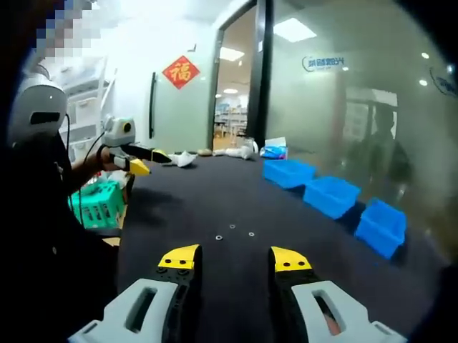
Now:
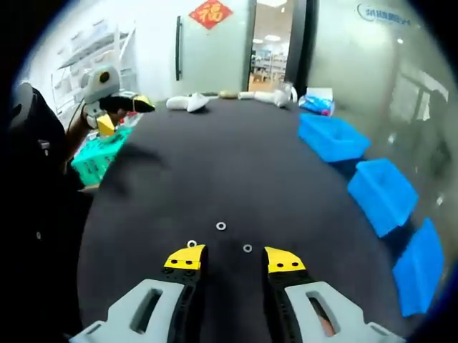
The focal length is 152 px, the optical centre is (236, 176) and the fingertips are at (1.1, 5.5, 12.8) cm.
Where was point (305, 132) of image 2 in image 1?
[267, 172]
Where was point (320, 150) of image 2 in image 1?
[280, 182]
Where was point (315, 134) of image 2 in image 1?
[275, 172]
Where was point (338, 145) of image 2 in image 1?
[293, 175]
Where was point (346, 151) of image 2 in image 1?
[299, 178]
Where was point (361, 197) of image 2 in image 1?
[313, 201]
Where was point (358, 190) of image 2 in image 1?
[310, 198]
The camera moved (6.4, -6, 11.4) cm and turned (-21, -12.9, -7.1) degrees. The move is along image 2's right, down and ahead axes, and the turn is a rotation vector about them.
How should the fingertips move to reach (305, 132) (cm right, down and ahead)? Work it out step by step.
Same point in image 1: (267, 172)
Lens distortion: too large to triangulate
Depth ~ 29.3 cm
Right of the camera ~ 15.0 cm
Down from the camera ~ -9.4 cm
Offset = (right, down, depth) - fingertips = (15.0, -9.4, 29.3) - (1.1, 5.5, 12.8) = (13.9, -14.9, 16.5) cm
If I closed now, would that point be between the fingertips? no
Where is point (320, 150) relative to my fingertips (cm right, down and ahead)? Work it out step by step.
Same point in image 1: (280, 182)
Lens distortion: too large to triangulate
Depth ~ 26.4 cm
Right of the camera ~ 16.6 cm
Down from the camera ~ -5.1 cm
Offset = (right, down, depth) - fingertips = (16.6, -5.1, 26.4) - (1.1, 5.5, 12.8) = (15.5, -10.6, 13.6) cm
If I closed now, would that point be between the fingertips? no
